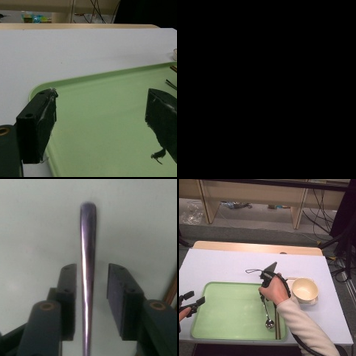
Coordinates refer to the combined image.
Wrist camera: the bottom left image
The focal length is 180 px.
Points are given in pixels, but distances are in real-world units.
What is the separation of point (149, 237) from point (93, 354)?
9.6 centimetres

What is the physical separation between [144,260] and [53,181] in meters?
0.074

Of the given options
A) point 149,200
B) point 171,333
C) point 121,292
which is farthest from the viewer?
point 149,200

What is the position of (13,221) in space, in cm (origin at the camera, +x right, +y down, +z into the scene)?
(-5.1, -3.2, 11.6)

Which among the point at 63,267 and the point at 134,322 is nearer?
the point at 134,322

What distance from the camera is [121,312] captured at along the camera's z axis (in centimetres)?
7.5

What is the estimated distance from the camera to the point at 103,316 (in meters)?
0.126

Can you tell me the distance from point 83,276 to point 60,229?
3.4 centimetres

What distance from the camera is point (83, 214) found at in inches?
4.24

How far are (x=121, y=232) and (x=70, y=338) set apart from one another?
0.068 meters

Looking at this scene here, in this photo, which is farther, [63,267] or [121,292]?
[63,267]

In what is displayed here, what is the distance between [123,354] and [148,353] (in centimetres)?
7.4

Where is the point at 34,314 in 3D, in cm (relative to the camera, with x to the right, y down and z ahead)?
(-2.0, 1.7, 6.4)

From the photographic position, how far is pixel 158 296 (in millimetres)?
116

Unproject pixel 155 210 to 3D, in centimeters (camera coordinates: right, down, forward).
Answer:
(3.8, -3.3, 10.3)

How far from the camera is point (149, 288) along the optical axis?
0.378 ft

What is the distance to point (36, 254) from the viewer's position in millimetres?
120

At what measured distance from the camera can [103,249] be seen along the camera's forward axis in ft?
0.372

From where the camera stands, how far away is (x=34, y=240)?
118mm

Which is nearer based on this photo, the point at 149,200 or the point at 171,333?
the point at 171,333

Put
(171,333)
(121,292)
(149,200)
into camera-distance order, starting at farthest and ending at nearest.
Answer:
1. (149,200)
2. (121,292)
3. (171,333)

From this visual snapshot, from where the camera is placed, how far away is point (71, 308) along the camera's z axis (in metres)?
0.073

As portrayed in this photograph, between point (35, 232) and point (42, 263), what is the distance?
0.022 metres
